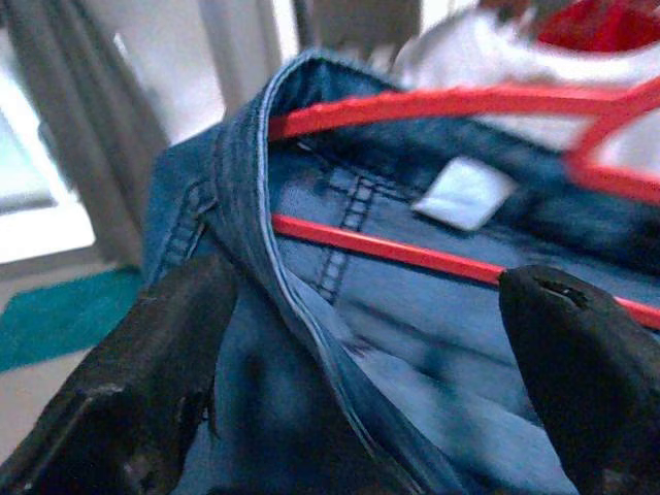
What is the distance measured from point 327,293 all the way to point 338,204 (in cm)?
4.1

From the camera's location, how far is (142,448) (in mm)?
61

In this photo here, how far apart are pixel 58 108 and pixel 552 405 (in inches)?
44.68

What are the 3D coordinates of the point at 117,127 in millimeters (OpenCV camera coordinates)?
(-503, -278, 968)

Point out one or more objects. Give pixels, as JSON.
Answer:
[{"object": "waistband", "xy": [259, 237]}]

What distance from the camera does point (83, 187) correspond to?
1010 millimetres

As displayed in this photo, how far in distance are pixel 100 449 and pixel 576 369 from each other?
0.08m

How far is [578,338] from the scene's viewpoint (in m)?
0.07

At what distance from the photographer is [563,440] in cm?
7.9

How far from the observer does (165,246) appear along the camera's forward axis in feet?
0.63

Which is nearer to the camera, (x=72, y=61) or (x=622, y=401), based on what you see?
(x=622, y=401)

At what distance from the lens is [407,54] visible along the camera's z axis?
55.5 centimetres

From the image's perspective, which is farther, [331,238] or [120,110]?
[120,110]

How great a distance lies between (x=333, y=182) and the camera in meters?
0.19

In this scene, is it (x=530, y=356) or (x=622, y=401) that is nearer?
(x=622, y=401)

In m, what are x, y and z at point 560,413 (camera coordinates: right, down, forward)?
(0.043, 0.031, 0.080)

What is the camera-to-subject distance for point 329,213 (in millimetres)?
193

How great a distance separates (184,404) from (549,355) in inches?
2.70
